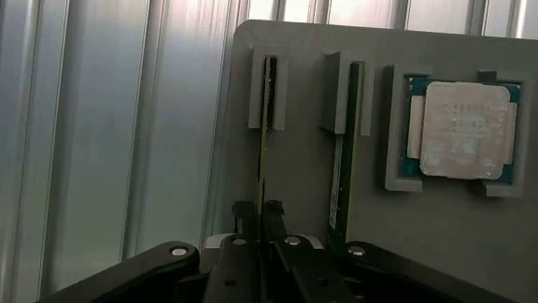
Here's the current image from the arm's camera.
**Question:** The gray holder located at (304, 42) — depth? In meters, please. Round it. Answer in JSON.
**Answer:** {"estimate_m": 0.18}

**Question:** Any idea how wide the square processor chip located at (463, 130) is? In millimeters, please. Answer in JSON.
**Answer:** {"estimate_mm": 40}

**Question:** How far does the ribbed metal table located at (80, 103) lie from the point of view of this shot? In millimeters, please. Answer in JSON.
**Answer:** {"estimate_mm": 181}

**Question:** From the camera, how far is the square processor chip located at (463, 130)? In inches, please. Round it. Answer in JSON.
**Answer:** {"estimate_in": 6}

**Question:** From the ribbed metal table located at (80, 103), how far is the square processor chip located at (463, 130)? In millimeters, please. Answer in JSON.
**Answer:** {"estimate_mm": 180}

